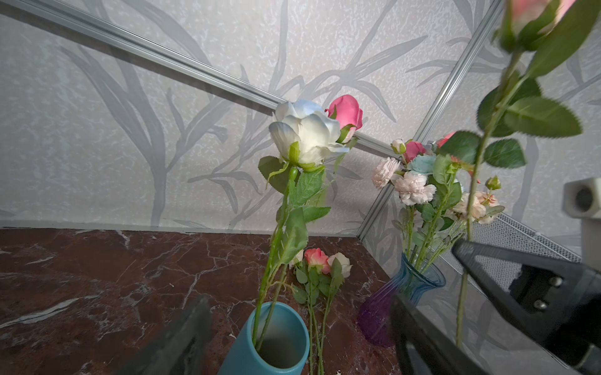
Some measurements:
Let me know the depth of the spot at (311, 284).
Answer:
580 mm
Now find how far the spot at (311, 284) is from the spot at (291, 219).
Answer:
441 mm
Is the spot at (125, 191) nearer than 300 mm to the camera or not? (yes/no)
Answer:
no
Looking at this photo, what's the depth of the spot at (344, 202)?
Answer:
866 mm
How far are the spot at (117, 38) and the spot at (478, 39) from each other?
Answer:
994 mm
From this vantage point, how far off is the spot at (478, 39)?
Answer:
701 mm
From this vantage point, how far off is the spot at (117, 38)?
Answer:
360 mm
